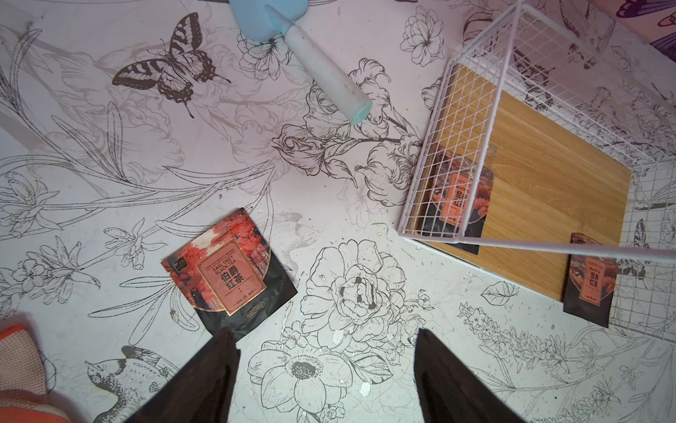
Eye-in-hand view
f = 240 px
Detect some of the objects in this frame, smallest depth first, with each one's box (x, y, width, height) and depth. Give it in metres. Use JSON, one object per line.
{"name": "red black tea packet", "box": [162, 208, 135, 132], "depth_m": 0.202}
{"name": "blue plastic brush", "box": [230, 0, 143, 125], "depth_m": 0.221}
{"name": "red black tea packet", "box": [421, 146, 73, 109], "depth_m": 0.239}
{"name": "wooden board", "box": [416, 67, 215, 234], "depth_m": 0.279}
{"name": "red black tea packet", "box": [563, 233, 55, 94], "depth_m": 0.279}

